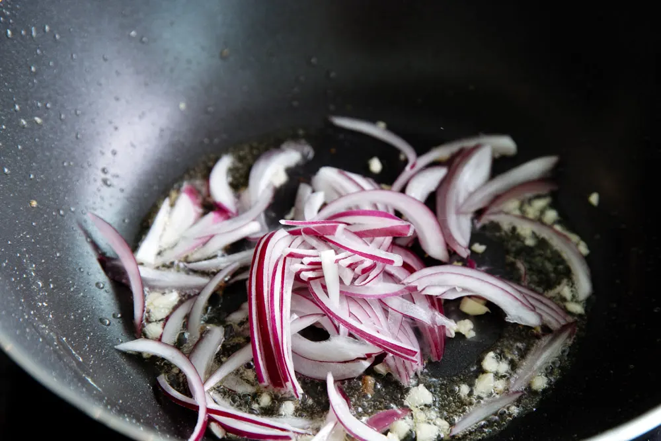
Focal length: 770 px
What is the longest dimension of the sliced red onion at pixel (480, 287)? Give it in centimeters. Round it. Leave out the unit. Answer: 5
Across, is the sliced red onion at pixel (480, 287) bigger than 2 cm? (yes/no) Answer: No
